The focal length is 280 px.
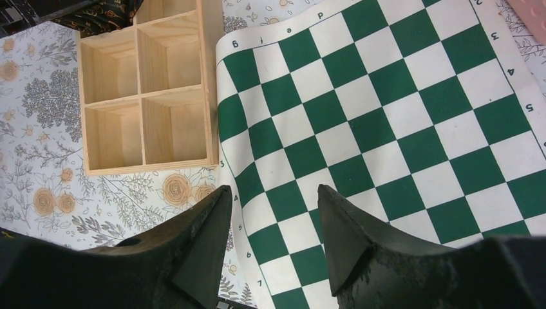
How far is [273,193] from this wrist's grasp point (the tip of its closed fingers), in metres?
0.163

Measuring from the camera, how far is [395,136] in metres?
0.280

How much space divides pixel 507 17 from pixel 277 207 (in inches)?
11.38

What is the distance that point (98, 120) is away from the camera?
32.5 cm

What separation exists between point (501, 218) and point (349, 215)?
0.814 feet

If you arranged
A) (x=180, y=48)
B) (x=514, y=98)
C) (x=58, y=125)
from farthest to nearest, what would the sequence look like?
(x=58, y=125)
(x=180, y=48)
(x=514, y=98)

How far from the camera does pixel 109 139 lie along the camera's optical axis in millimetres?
339

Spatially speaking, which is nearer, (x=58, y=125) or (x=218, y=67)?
(x=218, y=67)

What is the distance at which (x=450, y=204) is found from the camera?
26.8 centimetres

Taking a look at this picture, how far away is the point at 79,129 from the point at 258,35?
0.280m

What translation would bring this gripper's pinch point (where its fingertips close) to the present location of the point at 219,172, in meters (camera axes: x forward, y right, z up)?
(0.126, -0.055, 0.003)

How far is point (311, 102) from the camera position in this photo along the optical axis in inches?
11.85

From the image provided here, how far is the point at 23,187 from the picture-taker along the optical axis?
40.2cm

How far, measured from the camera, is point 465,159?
10.46 inches

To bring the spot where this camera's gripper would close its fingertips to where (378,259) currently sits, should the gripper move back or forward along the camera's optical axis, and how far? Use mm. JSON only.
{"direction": "back", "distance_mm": 87}

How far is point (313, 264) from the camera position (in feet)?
0.984

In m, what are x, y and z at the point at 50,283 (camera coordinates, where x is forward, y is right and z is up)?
(0.036, -0.029, -0.016)

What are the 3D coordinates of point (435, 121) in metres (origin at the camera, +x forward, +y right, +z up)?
(0.272, 0.157, 0.035)

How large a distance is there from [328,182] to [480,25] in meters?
0.209

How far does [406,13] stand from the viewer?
0.915 ft

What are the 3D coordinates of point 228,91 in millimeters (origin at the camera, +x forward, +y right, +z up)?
(271, -46, 65)

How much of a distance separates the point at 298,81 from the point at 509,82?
0.200 meters

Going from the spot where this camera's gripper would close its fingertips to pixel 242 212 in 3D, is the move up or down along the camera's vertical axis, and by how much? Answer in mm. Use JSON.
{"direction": "down", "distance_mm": 39}

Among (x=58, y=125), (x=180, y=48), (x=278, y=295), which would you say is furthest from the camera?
(x=58, y=125)

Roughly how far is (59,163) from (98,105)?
0.143 m

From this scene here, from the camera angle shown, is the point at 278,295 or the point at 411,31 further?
the point at 278,295
